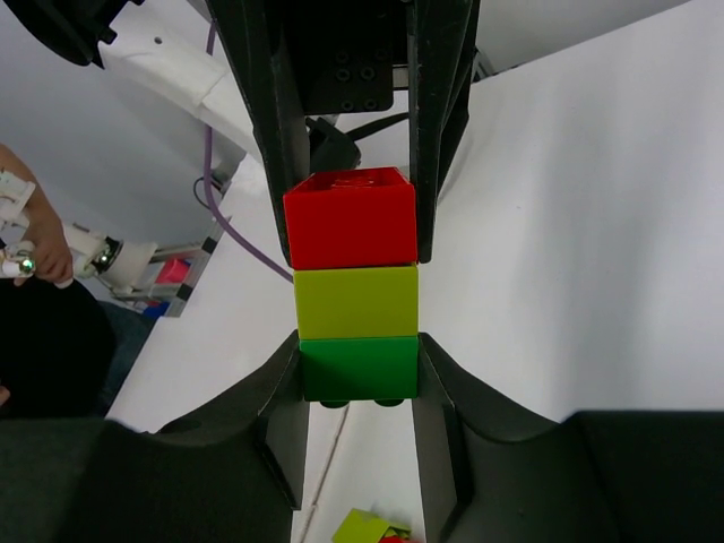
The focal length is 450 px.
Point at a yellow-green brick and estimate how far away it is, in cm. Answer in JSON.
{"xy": [355, 302], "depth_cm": 11.7}
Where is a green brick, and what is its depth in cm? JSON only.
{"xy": [368, 368], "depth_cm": 12.3}
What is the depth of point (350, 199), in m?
0.109
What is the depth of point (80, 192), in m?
1.642
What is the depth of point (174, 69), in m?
0.406
